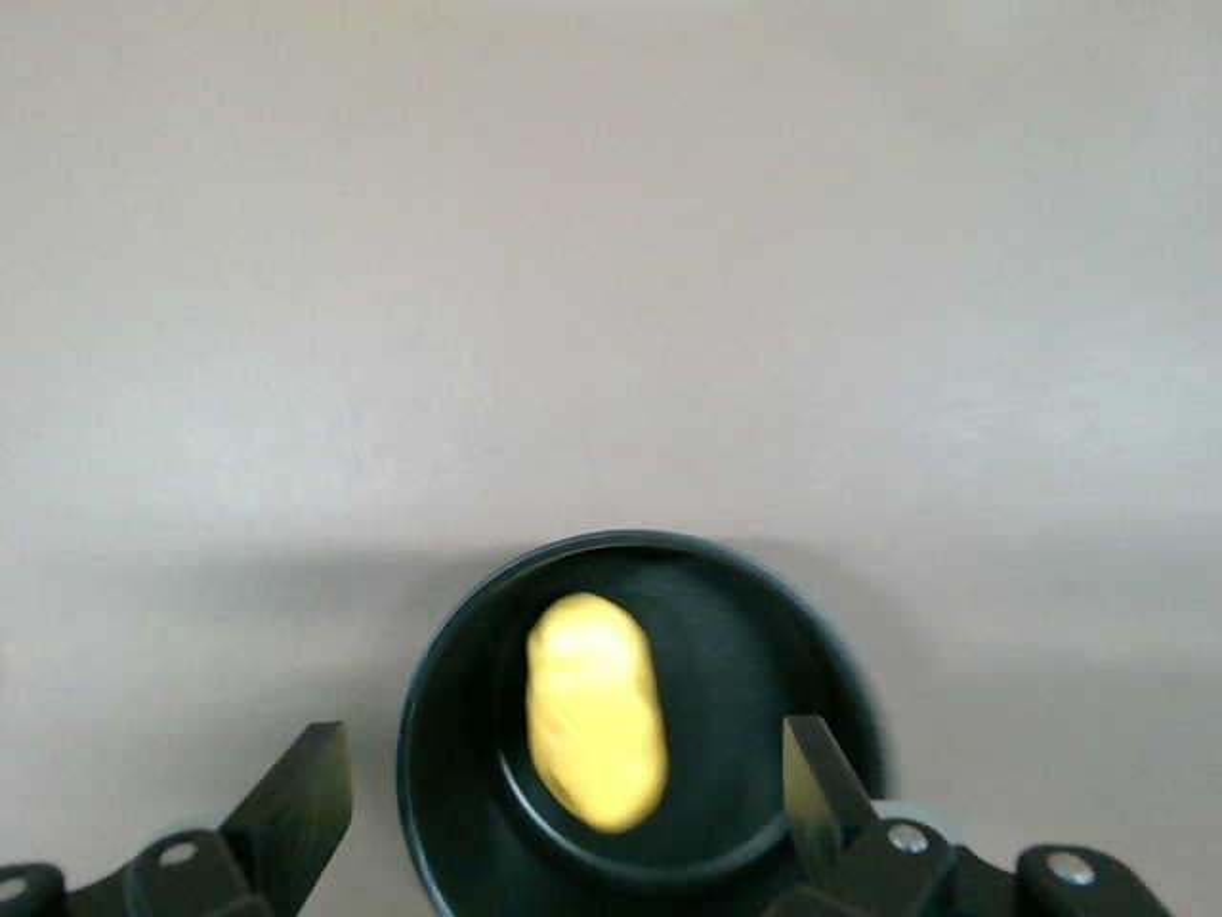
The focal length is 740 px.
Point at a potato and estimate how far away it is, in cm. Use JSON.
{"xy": [596, 711], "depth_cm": 28.6}
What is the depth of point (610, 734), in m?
0.285
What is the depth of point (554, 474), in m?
0.341
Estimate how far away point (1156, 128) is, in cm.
31.4
